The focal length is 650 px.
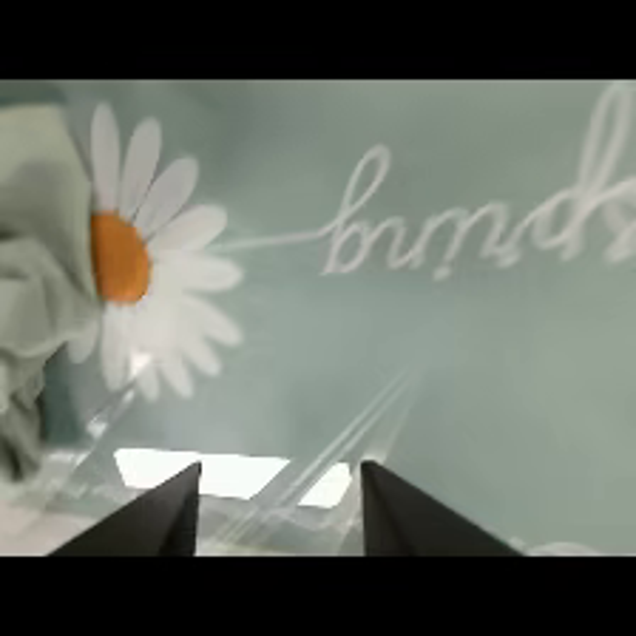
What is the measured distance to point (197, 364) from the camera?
275mm

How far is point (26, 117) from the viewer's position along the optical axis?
0.836 ft

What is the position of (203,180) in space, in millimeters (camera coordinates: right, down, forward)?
(-27, -63, 237)

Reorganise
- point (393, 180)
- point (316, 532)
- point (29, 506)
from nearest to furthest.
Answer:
1. point (393, 180)
2. point (316, 532)
3. point (29, 506)

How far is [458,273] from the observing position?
0.661 feet

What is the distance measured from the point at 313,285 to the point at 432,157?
0.061 meters

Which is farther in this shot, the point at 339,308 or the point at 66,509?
the point at 66,509

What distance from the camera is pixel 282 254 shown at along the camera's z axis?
0.232 m

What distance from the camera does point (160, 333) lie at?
0.278 m

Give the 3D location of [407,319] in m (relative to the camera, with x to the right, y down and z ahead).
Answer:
(0.044, -0.011, 0.217)

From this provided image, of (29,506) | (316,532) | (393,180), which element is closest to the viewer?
(393,180)

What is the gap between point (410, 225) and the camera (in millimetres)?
204

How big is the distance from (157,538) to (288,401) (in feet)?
0.392

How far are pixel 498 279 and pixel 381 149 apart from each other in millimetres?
53

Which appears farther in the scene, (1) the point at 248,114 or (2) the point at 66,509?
(2) the point at 66,509

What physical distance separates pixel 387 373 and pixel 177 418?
4.29 inches

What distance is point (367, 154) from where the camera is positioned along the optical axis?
20.2 cm

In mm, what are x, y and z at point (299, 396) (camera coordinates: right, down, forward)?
(9, 17, 253)

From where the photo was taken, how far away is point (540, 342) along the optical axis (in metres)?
0.196

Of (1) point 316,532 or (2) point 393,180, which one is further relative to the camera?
(1) point 316,532

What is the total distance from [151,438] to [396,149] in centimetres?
17.9

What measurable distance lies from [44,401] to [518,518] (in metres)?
0.240

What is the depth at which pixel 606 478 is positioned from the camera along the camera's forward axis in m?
0.201
